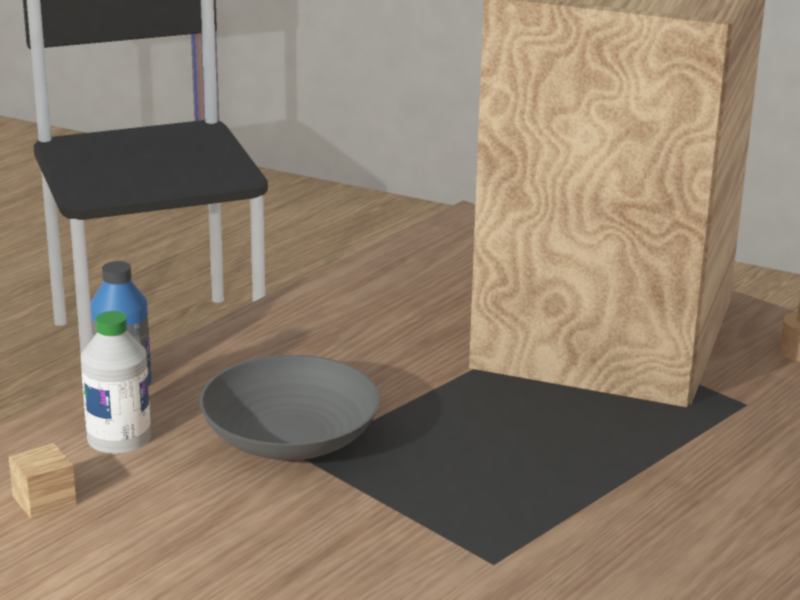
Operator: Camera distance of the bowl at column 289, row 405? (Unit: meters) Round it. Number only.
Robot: 1.8
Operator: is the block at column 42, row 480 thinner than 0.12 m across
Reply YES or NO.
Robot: YES
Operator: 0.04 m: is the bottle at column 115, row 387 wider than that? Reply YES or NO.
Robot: YES
